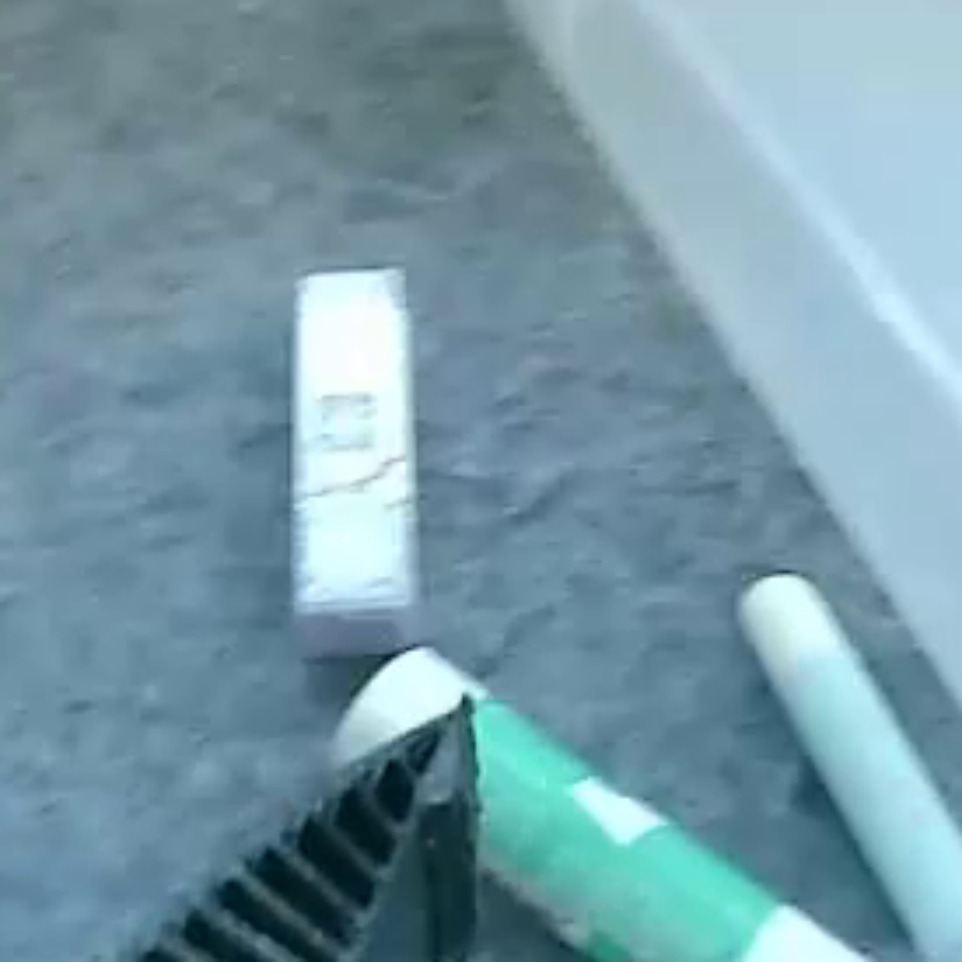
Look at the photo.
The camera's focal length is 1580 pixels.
If the pale slim stick at (869, 767) and the green glue stick at (624, 886) were both pushed leftward across the camera's view, which of the green glue stick at (624, 886) or the pale slim stick at (869, 767) would be in the lead?
The green glue stick.

If you average the pixel positions of the green glue stick at (624, 886) and the pale slim stick at (869, 767), is the result to the right or left of the green glue stick at (624, 886)?
Right.

